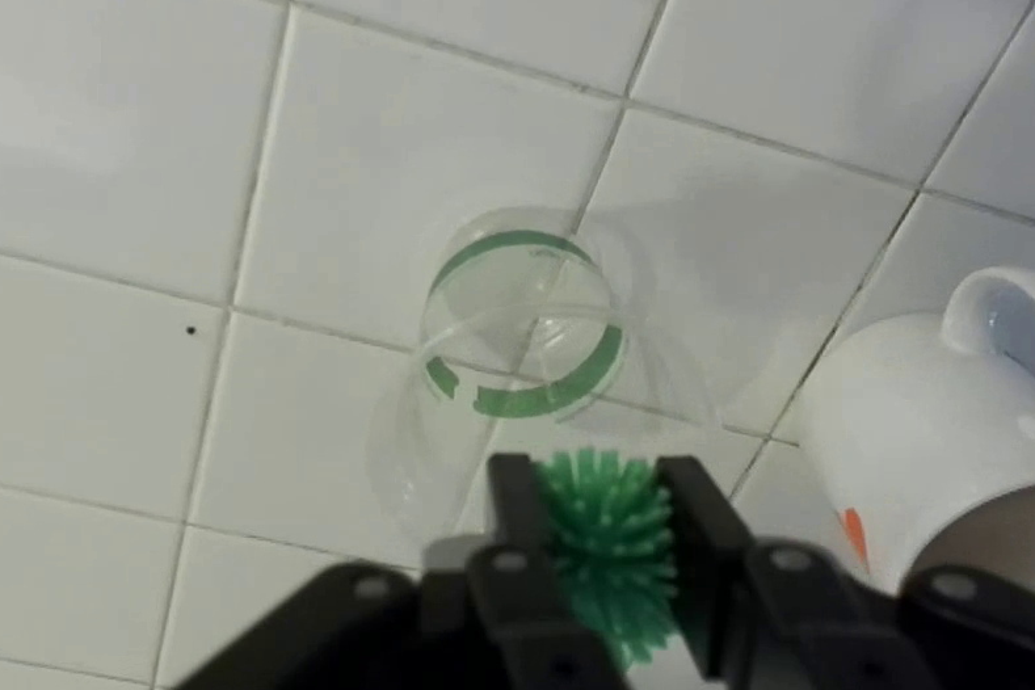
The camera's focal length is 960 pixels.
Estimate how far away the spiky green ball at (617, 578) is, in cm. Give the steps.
Actual size ≈ 3.6 cm
Opposite edges: (598, 453), (631, 664)
Apparent size = sqrt((631 - 598)^2 + (664 - 453)^2) = 214 px
Depth = focal length * actual size / apparent size = 960 * 3.6 / 214 = 16.1 cm
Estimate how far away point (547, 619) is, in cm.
10.8
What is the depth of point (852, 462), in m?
0.34
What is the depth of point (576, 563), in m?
0.16
